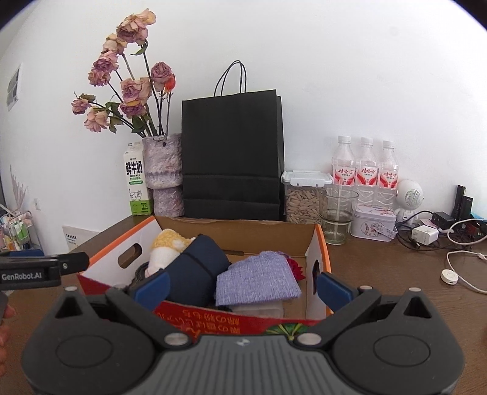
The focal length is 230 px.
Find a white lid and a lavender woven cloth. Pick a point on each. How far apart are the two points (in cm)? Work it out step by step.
White lid: at (300, 177), depth ≈ 49.4 cm
Lavender woven cloth: at (262, 277), depth ≈ 27.5 cm
Gap in the image plane ≈ 19.7 cm
Depth gap = 49.4 - 27.5 = 21.9 cm
Distance = sqrt(gap in the image plane^2 + depth gap^2) = sqrt(19.7^2 + 21.9^2) = 29.5 cm
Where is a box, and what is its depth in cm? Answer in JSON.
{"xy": [141, 195], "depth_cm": 65.7}
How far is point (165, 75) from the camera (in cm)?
41.9
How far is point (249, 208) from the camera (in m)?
0.55
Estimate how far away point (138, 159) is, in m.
0.62
